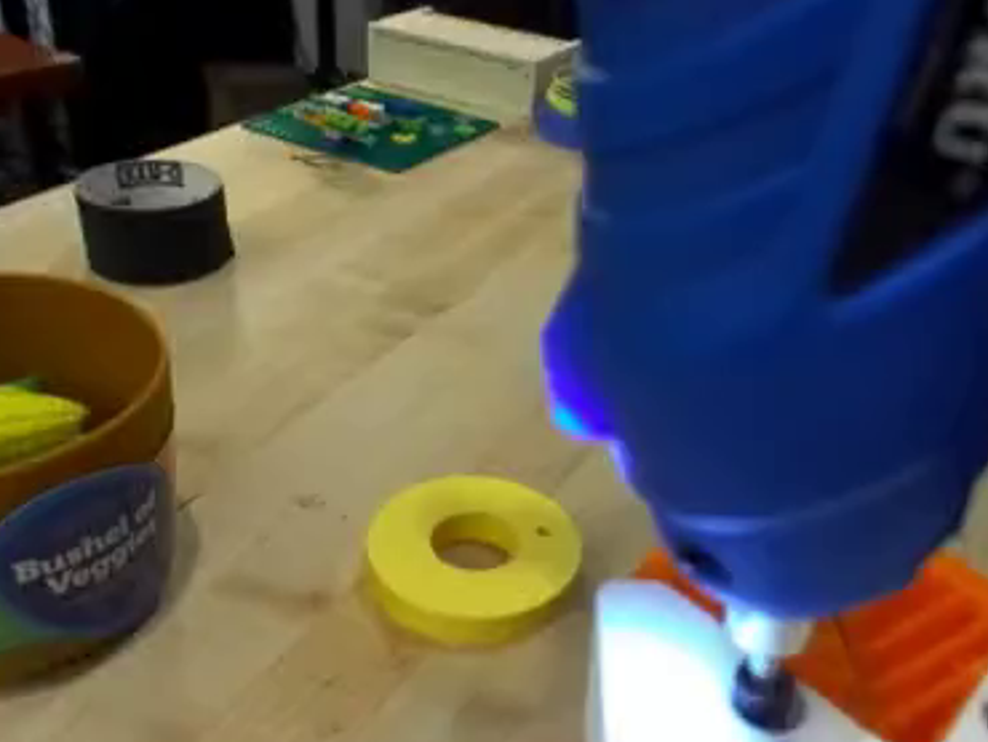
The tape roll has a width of 85 mm.
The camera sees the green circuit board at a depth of 855 mm.
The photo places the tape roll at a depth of 564 mm.
